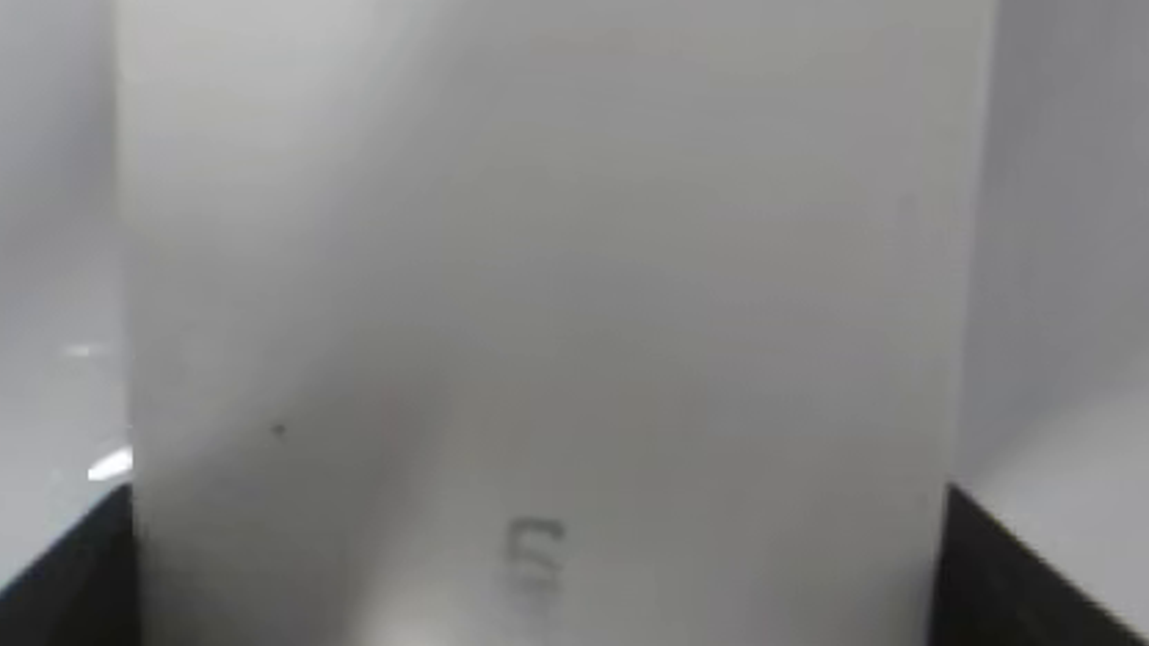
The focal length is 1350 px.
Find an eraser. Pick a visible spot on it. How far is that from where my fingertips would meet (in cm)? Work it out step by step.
Where the fingertips would meet: pixel (523, 570), depth ~ 12.1 cm
Eraser: pixel (548, 365), depth ~ 10.2 cm
Forward = object depth - fingertip depth = 10.2 - 12.1 = -1.9 cm
Right of the fingertips ~ 0.2 cm
Down from the fingertips ~ -1.9 cm
Total distance = sqrt(forward**2 + right**2 + down**2) = sqrt((-1.9)**2 + 0.2**2 + (-1.9)**2) = 2.7 cm
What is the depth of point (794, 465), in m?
0.103
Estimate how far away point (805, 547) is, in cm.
10.4
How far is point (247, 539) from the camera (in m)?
0.105
